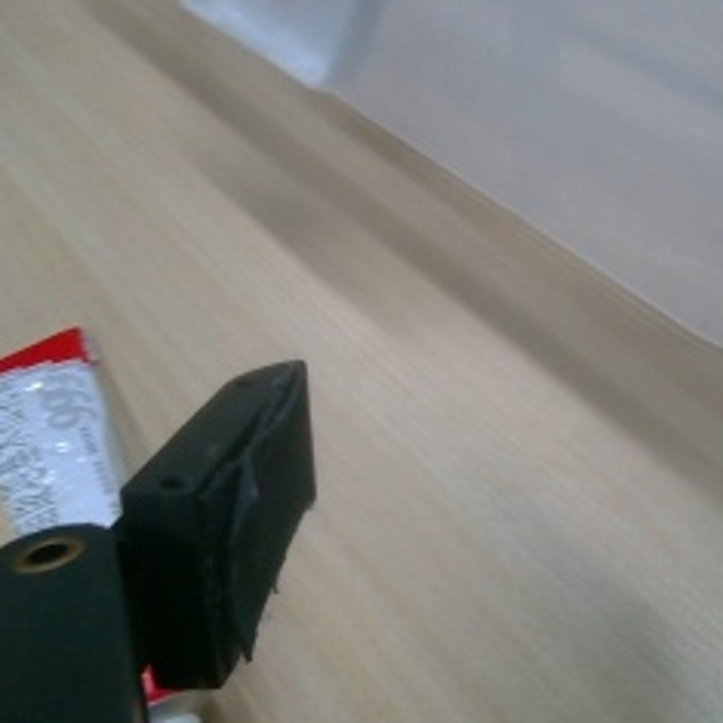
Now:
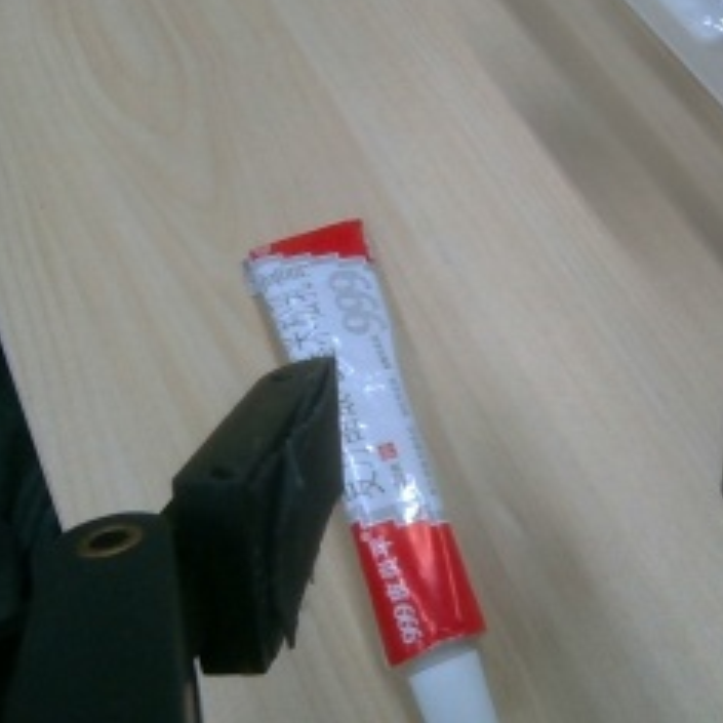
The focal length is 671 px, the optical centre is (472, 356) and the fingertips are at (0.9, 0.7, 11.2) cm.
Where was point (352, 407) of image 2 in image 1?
[50, 497]
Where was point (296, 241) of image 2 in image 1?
[8, 360]
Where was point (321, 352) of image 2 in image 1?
[20, 453]
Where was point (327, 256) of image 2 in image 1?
[38, 366]
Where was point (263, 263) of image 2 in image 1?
out of view
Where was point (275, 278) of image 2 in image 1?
out of view
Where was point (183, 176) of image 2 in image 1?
out of view
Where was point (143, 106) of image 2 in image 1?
out of view
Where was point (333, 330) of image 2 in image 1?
[37, 431]
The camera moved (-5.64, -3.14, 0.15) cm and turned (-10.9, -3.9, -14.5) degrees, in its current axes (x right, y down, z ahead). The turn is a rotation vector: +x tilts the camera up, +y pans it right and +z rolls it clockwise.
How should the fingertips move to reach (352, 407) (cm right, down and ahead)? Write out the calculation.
In image 1: (50, 497)
Lens distortion: small
With the camera's turn undone = (50, 497) rotated by (10.9, 3.9, 14.5) degrees = (109, 267)
Parallax in x = 109 − 352 = -243 px
Pixels from centre = 109 − 472 = -363 px
Depth = (focal length × move right − pixels from centre × move ahead) ÷ parallax = (671 × (-5.64) − (-363) × 0.15) ÷ (-243) = (-3784.44 − (-54.45)) ÷ (-243) = -3729.99 ÷ (-243) = 15.3 cm
Right of the camera = (x − centre x) × depth ÷ focal length = (352 − 472) × 15.3 ÷ 671 = -2.7 cm
Down from the camera = (y − centre y) × depth ÷ focal length = (407 − 356) × 15.3 ÷ 671 = 1.2 cm
From the fingertips = (right, down, depth) − fingertips = (-2.7, 1.2, 15.3) − (0.9, 0.7, 11.2) = (-3.6, 0.5, 4.1) cm
Between the fingers? no
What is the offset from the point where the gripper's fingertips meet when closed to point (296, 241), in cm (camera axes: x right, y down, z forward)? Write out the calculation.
In image 1: (8, 360)
Lens distortion: small
With the camera's turn undone = (8, 360) rotated by (10.9, 3.9, 14.5) degrees = (88, 124)
Parallax in x = 88 − 296 = -208 px
Pixels from centre = 88 − 472 = -384 px
Depth = (focal length × move right − pixels from centre × move ahead) ÷ parallax = (671 × (-5.64) − (-384) × 0.15) ÷ (-208) = (-3784.44 − (-57.6)) ÷ (-208) = -3726.84 ÷ (-208) = 17.9 cm
Right of the camera = (x − centre x) × depth ÷ focal length = (296 − 472) × 17.9 ÷ 671 = -4.7 cm
Down from the camera = (y − centre y) × depth ÷ focal length = (241 − 356) × 17.9 ÷ 671 = -3.1 cm
From the fingertips = (right, down, depth) − fingertips = (-4.7, -3.1, 17.9) − (0.9, 0.7, 11.2) = (-5.6, -3.8, 6.7) cm
Between the fingers? no
